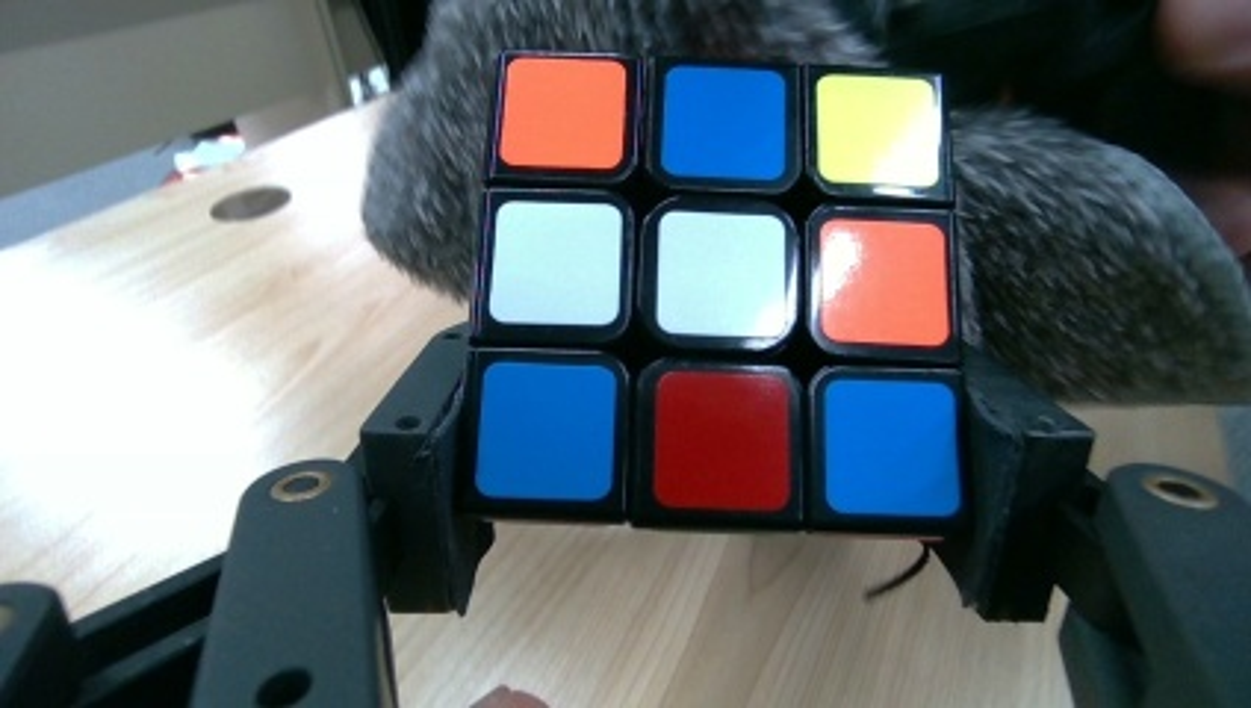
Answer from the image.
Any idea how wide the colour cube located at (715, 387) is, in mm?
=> 62 mm.
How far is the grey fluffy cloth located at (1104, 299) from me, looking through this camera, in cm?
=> 12.1 cm.
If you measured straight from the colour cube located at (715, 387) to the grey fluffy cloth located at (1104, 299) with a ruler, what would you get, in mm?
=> 91 mm.
